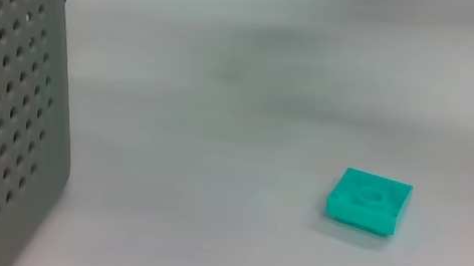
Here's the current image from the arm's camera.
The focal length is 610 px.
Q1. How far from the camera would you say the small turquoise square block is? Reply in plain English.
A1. Somewhere near 28.3 centimeters.

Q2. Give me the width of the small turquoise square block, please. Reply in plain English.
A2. Maybe 3.1 centimeters.

